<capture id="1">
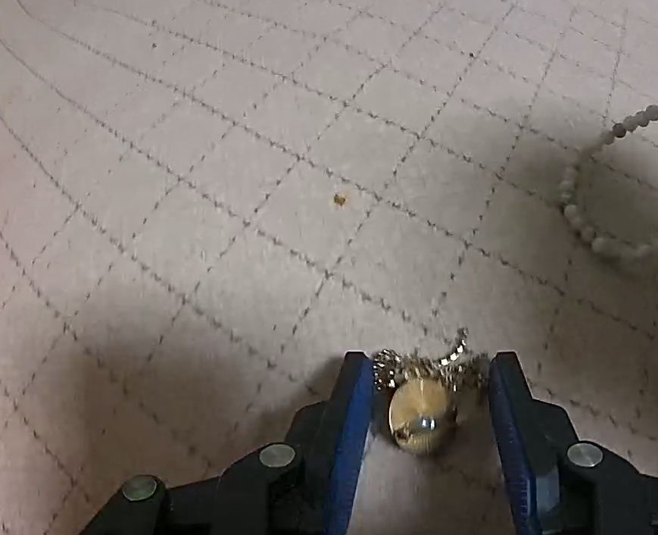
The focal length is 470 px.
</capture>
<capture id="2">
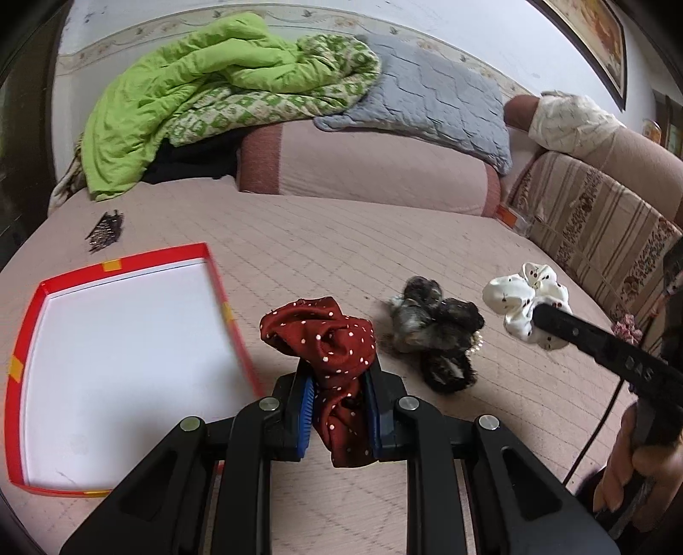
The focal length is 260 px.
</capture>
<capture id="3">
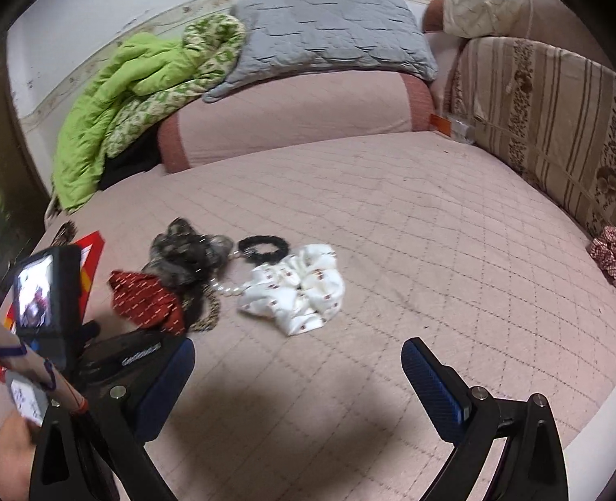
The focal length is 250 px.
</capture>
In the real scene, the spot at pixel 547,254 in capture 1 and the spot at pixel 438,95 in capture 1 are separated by 8.7 centimetres, point to point.
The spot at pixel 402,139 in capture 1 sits 17.2 centimetres from the camera.
